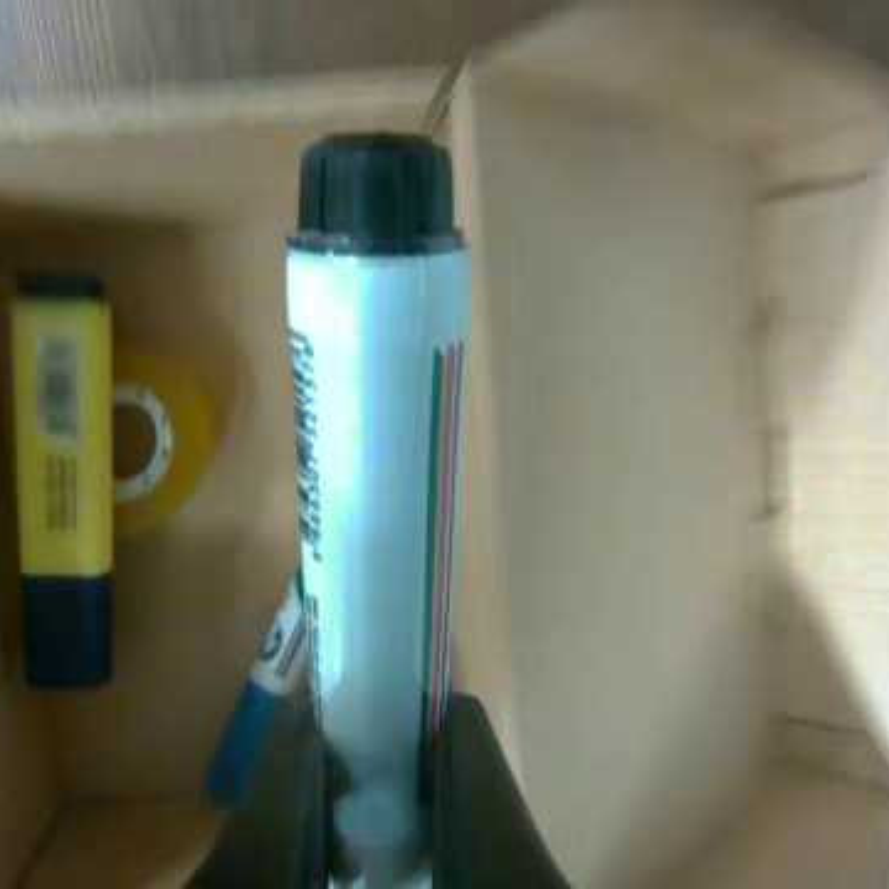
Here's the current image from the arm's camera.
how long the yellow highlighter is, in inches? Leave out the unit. 4.5
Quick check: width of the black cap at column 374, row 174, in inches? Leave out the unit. 0.5
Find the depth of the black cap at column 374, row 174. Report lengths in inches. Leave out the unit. 2.6
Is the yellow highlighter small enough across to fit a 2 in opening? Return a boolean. True
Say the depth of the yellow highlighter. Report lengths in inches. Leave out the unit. 8.3
